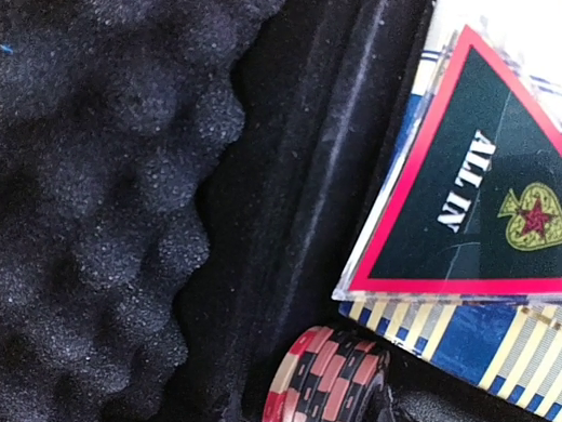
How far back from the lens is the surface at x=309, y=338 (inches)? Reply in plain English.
Looking through the camera, the surface at x=309, y=338 is about 3.4 inches away.
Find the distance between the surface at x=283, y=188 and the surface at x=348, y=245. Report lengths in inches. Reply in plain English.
The real-world distance between the surface at x=283, y=188 and the surface at x=348, y=245 is approximately 0.8 inches.
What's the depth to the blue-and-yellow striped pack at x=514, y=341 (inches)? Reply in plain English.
The camera is separated from the blue-and-yellow striped pack at x=514, y=341 by 2.5 inches.
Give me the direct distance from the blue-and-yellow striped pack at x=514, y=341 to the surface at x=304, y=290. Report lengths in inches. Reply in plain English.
The estimated distance from the surface at x=304, y=290 to the blue-and-yellow striped pack at x=514, y=341 is 2.0 inches.
